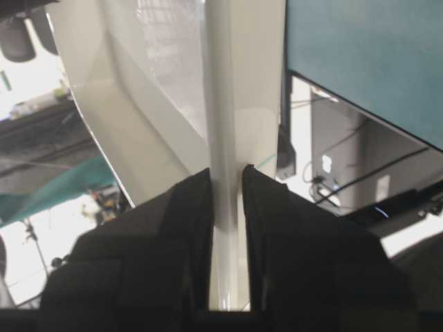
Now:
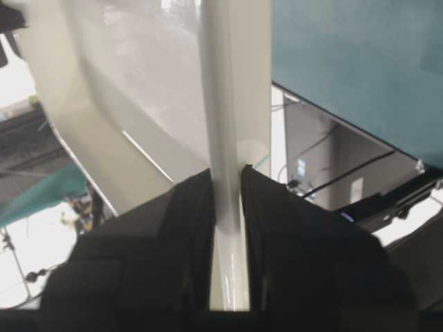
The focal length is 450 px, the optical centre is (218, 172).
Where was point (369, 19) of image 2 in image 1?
[407, 12]
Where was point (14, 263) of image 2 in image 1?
[37, 252]
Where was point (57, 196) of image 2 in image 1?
[80, 188]
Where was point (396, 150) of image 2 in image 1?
[431, 147]
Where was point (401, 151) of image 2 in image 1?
[435, 148]
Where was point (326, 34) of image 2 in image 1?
[361, 28]
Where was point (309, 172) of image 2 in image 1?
[335, 168]
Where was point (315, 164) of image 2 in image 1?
[342, 161]
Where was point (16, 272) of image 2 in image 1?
[38, 260]
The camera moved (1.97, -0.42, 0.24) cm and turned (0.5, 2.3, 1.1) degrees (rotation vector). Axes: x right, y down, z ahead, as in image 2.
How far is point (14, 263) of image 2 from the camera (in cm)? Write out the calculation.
In image 1: (37, 252)
Lens distortion: small
With the camera's turn undone = (37, 252) rotated by (-0.5, -2.3, -1.1) degrees = (17, 261)
Parallax in x = 17 − 14 = 3 px, too small to triangulate
Depth ≈ 434.2 cm
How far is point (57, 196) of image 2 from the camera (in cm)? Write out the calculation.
In image 1: (80, 188)
Lens distortion: small
With the camera's turn undone = (80, 188) rotated by (-0.5, -2.3, -1.1) degrees = (60, 195)
Parallax in x = 60 − 57 = 3 px, too small to triangulate
Depth ≈ 351.4 cm
